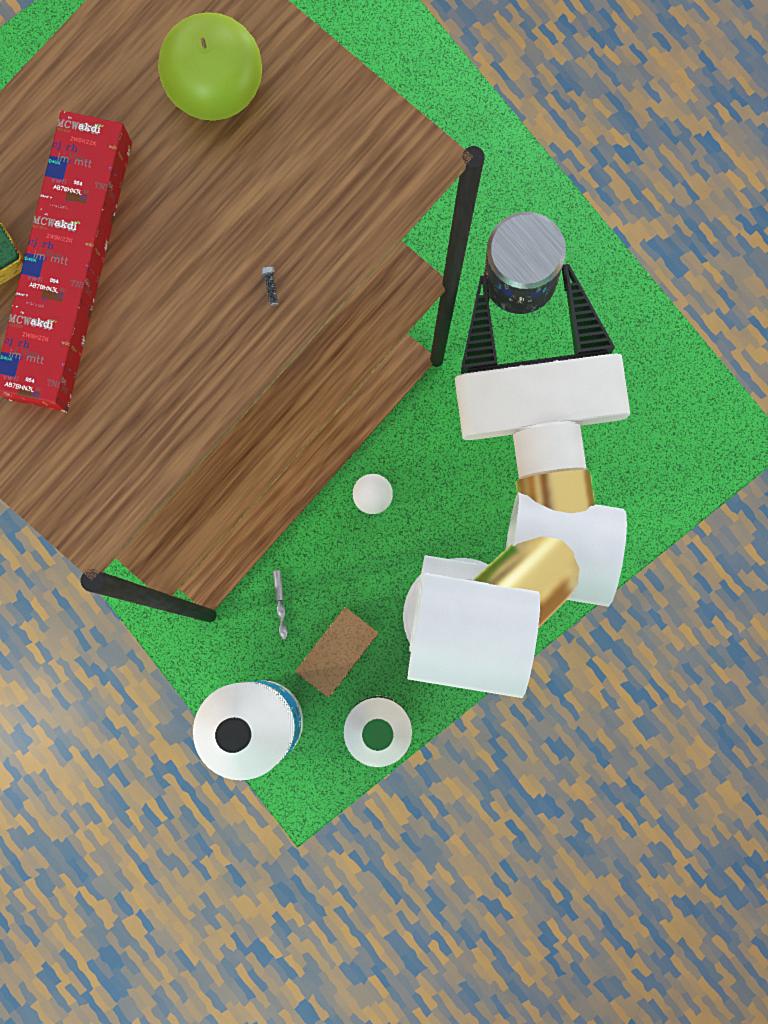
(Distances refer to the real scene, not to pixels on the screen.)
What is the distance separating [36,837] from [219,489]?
1256 mm

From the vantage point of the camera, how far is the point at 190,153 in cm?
95.0

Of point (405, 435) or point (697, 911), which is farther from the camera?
point (697, 911)

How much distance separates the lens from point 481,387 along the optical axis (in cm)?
136.8

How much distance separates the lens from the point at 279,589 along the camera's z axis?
1546 millimetres

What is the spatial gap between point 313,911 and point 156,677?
1.478 feet

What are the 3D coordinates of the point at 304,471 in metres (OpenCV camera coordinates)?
(-0.086, -0.044, 1.560)

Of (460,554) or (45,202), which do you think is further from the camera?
(460,554)

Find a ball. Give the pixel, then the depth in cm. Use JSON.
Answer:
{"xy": [372, 493], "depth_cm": 152.3}

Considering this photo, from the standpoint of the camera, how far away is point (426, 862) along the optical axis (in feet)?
7.529

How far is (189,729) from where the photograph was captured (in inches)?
91.20

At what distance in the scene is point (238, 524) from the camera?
1554 mm

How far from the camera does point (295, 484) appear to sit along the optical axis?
1559 mm

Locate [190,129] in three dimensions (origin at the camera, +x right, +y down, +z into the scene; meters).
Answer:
(-0.128, -0.254, 0.952)

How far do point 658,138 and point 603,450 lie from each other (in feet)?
3.429

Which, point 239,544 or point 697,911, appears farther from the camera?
point 697,911

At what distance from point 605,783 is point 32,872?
0.928 metres

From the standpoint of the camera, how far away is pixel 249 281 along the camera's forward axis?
3.086 ft
